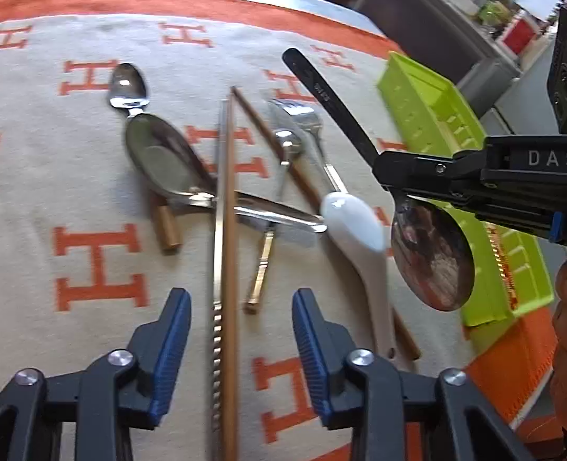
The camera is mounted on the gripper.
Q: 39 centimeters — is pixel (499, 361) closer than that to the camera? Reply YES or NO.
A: YES
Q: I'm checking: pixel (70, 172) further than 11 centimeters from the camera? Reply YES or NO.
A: YES
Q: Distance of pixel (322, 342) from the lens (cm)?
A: approximately 9.1 centimeters
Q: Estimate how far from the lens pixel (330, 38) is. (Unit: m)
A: approximately 0.364 meters
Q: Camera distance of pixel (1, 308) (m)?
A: approximately 0.105 meters
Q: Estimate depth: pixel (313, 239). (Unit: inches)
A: approximately 7.8 inches
